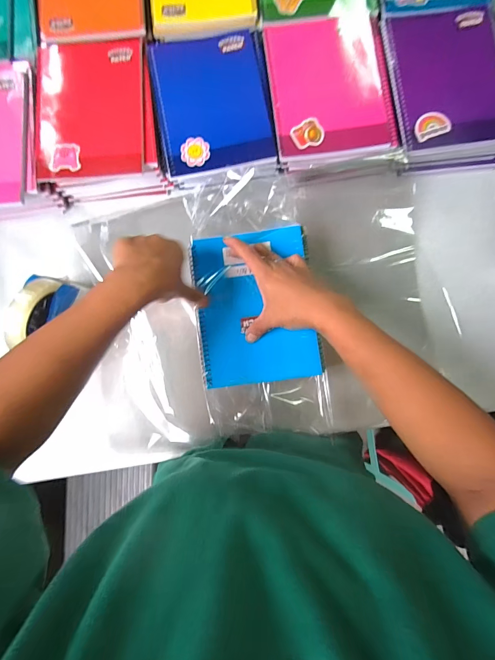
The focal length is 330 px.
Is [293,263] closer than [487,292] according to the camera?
Yes

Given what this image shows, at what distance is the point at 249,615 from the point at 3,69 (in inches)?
27.34

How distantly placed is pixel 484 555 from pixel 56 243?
1.978 ft

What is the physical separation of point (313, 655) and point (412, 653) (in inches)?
1.85

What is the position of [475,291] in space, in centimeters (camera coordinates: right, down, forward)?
(32.9, -5.6, 47.7)

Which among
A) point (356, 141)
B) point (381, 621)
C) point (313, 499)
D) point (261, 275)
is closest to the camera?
point (381, 621)

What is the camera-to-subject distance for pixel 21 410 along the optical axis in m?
0.262

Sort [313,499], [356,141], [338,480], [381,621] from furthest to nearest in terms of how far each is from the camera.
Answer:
[356,141]
[338,480]
[313,499]
[381,621]

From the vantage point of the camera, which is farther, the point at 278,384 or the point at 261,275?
the point at 278,384

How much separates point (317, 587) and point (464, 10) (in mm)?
693

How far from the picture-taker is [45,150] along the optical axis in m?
0.445

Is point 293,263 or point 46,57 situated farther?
point 46,57

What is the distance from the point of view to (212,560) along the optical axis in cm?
19.5

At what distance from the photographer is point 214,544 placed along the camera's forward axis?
0.205 m

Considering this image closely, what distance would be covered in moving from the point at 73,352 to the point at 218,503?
17.4 cm

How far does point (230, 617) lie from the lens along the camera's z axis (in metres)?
0.169

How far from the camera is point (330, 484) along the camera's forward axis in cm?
27.1

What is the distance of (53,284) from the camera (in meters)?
0.412

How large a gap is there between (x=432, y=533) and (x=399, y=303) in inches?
13.32

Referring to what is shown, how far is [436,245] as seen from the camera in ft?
1.605

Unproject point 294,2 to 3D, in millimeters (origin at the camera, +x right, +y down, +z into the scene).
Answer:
(66, -462, 462)

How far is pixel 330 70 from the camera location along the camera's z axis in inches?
17.71

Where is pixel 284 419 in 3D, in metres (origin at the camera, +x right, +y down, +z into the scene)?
(0.052, 0.127, 0.469)
